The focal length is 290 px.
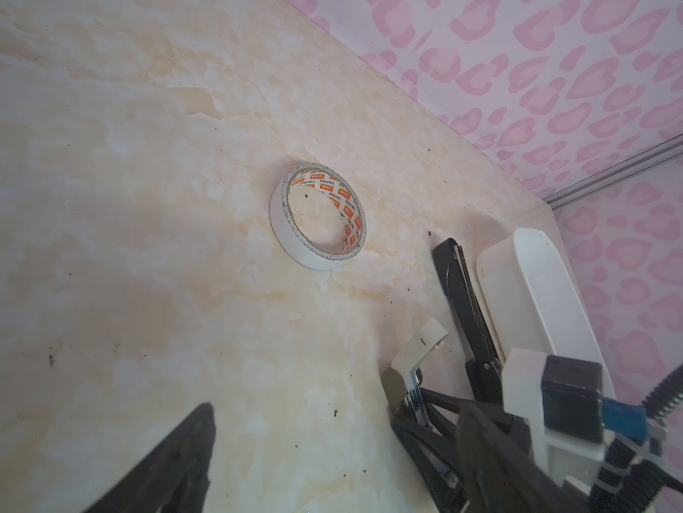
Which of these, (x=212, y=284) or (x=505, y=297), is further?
(x=505, y=297)

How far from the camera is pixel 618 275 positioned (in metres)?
0.687

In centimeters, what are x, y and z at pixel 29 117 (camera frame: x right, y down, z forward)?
(-19.1, -8.0, 16.9)

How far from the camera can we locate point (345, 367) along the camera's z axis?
0.244 metres

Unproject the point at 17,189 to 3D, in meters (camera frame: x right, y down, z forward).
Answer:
(-0.182, -0.035, 0.155)

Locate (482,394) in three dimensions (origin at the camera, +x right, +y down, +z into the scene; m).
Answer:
(0.158, 0.145, 0.328)

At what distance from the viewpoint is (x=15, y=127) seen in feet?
0.536

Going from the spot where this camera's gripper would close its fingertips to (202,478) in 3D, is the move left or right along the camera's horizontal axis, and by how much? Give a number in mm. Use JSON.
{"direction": "left", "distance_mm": 38}

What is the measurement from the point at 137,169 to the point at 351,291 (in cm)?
19.2

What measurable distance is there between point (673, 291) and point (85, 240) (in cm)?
95.6

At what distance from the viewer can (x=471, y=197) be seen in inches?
19.86

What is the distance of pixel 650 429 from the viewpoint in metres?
0.153

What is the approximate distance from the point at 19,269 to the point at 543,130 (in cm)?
79.2

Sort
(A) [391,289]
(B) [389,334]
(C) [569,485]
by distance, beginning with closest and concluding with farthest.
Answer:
(C) [569,485]
(B) [389,334]
(A) [391,289]

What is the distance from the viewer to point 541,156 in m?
0.674

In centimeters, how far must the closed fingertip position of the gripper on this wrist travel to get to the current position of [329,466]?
14.7

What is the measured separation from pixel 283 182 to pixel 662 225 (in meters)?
0.854

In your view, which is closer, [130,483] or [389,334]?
[130,483]

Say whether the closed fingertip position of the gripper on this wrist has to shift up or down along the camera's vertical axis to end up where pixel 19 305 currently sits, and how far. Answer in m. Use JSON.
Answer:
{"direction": "up", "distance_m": 0.027}

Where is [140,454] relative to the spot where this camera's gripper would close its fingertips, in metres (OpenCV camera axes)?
(-0.105, 0.048, 0.057)

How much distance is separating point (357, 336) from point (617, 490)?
0.180m

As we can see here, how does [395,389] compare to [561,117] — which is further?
[561,117]

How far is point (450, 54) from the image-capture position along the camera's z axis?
473 millimetres

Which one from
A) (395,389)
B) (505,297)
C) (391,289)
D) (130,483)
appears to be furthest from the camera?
(505,297)

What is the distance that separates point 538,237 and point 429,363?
295 millimetres

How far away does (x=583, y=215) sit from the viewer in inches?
30.09

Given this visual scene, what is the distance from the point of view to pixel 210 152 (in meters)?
0.234
